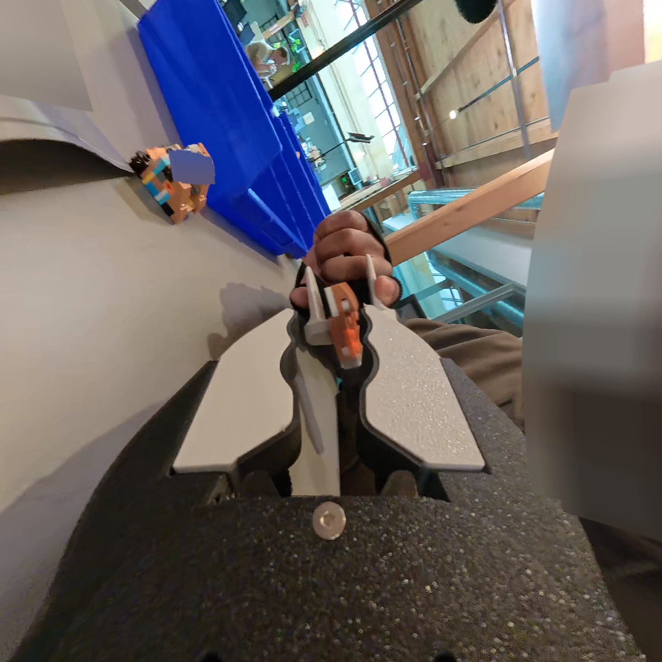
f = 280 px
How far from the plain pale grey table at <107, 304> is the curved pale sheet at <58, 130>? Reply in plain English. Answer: The Euclidean distance from the curved pale sheet at <58, 130> to the plain pale grey table at <107, 304> measures 7.4 cm.
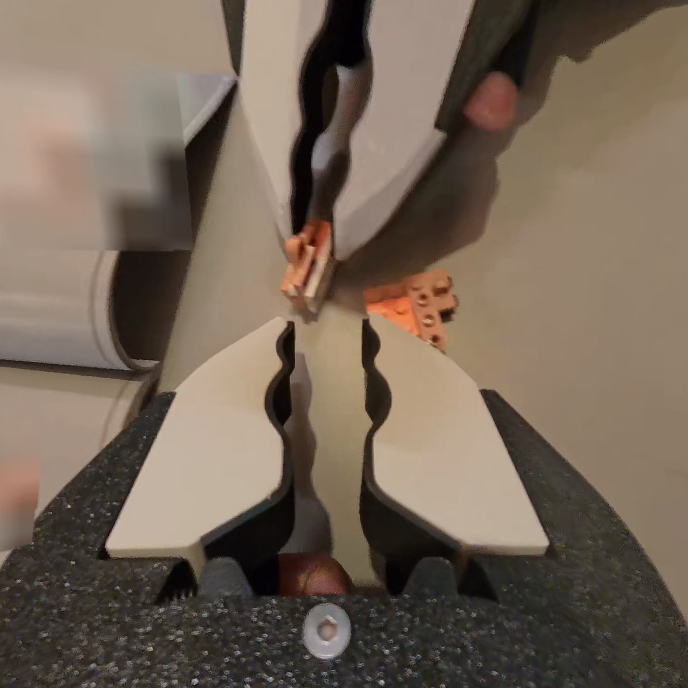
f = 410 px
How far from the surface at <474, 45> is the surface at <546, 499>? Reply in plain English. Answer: The Euclidean distance from the surface at <546, 499> to the surface at <474, 45> measures 11.1 cm.
